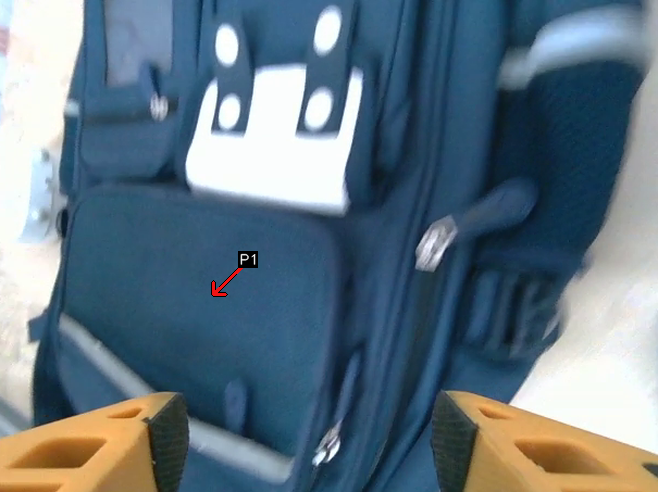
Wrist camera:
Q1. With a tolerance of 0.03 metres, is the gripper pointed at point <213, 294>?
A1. No.

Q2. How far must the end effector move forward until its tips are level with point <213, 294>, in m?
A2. About 0.112 metres, forward only.

